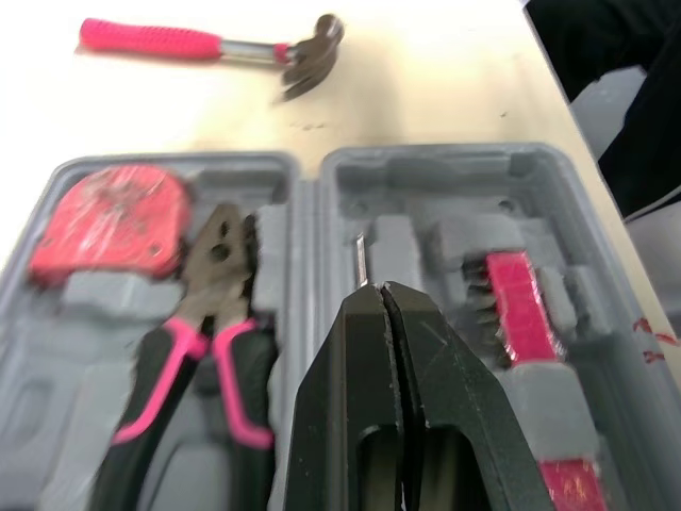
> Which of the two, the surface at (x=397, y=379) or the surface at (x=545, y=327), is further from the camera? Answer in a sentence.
Of the surface at (x=397, y=379) and the surface at (x=545, y=327), the camera is farther from the surface at (x=545, y=327).
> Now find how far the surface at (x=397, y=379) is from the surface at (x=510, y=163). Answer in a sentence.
The estimated distance from the surface at (x=397, y=379) to the surface at (x=510, y=163) is 16.3 centimetres.
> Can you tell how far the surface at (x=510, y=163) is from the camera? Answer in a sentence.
The estimated depth of the surface at (x=510, y=163) from the camera is 19.5 centimetres.
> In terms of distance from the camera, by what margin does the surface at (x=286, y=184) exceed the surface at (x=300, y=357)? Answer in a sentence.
The extra depth of the surface at (x=286, y=184) over the surface at (x=300, y=357) is 5.0 centimetres.
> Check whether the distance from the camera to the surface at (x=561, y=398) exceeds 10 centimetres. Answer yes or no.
Yes
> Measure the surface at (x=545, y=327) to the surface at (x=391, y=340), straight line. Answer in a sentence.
Measured in 3D, the distance from the surface at (x=545, y=327) to the surface at (x=391, y=340) is 10.3 centimetres.
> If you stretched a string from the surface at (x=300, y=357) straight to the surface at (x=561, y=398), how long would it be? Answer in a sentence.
The distance from the surface at (x=300, y=357) to the surface at (x=561, y=398) is 8.7 centimetres.
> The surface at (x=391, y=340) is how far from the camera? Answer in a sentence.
The surface at (x=391, y=340) has a depth from the camera of 6.9 centimetres.
